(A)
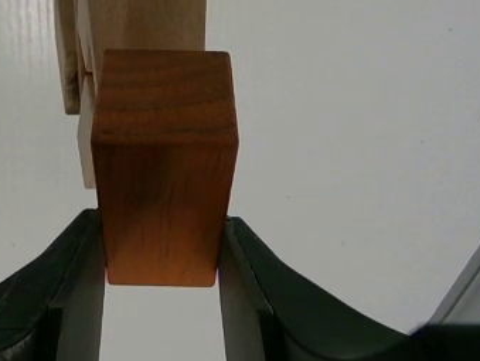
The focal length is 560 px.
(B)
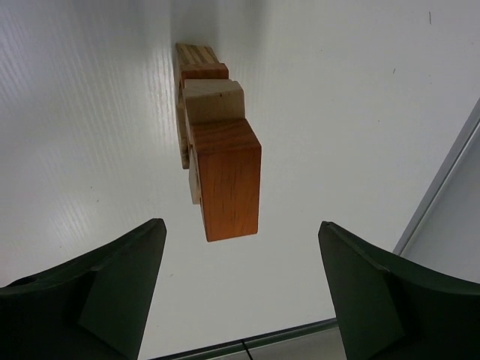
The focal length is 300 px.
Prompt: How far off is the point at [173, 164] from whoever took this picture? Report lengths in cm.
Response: 30.1 cm

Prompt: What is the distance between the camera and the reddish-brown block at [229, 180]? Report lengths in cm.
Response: 14.2 cm

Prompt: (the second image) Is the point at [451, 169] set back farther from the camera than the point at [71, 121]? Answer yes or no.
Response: yes

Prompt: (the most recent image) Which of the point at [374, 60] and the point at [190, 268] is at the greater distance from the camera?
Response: the point at [190, 268]

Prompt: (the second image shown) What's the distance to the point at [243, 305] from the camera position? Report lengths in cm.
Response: 51.4 cm

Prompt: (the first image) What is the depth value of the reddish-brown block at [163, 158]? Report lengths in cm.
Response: 11.3 cm

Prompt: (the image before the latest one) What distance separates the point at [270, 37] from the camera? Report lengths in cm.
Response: 29.4 cm

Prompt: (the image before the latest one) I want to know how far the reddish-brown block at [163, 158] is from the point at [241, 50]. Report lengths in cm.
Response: 19.3 cm

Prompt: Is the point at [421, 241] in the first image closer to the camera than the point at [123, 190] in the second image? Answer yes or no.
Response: no

